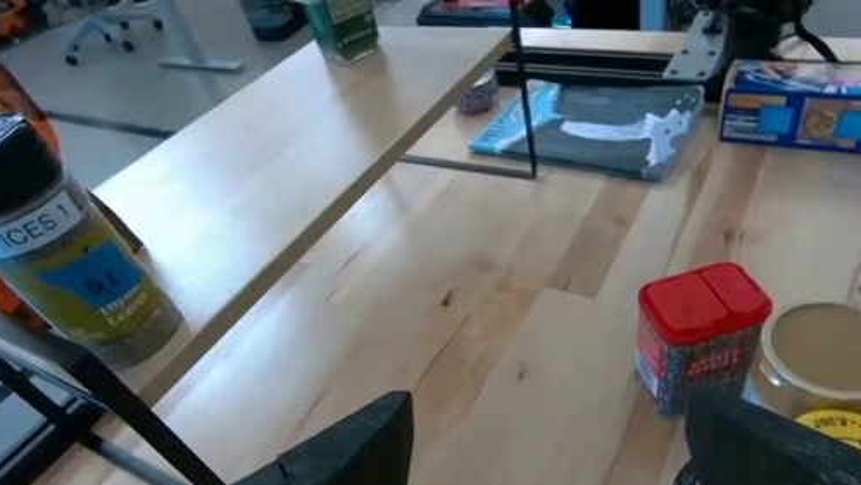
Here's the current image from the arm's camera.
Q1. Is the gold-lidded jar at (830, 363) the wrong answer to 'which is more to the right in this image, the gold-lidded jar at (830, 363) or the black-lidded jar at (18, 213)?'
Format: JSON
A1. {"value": "no"}

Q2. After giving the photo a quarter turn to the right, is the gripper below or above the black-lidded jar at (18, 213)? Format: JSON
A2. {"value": "below"}

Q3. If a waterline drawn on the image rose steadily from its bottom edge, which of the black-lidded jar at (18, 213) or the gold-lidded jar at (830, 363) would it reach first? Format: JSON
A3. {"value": "the gold-lidded jar"}

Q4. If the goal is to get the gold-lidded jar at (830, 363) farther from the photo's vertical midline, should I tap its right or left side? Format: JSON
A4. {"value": "left"}

